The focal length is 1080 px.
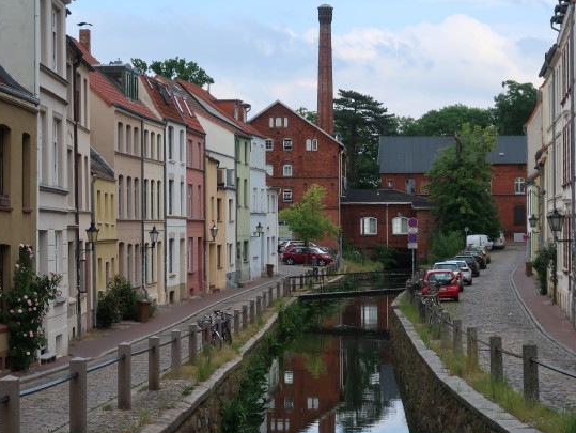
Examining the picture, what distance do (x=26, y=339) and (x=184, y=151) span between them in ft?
86.0

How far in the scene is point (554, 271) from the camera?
127 ft

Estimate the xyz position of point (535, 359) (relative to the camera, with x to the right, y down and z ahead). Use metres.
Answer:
(2.86, 1.65, 12.38)

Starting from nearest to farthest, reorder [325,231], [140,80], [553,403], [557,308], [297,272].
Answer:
[553,403]
[557,308]
[140,80]
[297,272]
[325,231]

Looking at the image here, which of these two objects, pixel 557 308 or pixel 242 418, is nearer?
pixel 242 418

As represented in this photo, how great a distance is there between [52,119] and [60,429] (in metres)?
13.8

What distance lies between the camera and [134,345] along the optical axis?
26464mm

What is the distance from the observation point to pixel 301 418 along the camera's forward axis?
75.1 ft

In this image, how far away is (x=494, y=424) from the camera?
12.4 meters

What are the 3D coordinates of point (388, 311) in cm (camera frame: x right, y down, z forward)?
(439, 415, 4690)

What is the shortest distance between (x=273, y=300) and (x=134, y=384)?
25007 millimetres

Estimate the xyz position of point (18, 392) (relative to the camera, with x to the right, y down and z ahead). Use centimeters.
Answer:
(-237, 155, 947)

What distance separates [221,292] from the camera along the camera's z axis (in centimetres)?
5066

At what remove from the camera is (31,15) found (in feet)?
73.9

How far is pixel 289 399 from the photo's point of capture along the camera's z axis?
25.0 meters

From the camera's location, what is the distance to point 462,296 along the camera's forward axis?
141ft

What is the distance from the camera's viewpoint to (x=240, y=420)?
1920cm

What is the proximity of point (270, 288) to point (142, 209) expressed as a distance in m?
5.82

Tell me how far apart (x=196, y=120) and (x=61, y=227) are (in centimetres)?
2534

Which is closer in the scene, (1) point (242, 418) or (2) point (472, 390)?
(2) point (472, 390)

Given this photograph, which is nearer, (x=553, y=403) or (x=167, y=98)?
(x=553, y=403)

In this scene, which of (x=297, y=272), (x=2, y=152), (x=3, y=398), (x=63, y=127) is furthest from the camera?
(x=297, y=272)

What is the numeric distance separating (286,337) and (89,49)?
17.9m
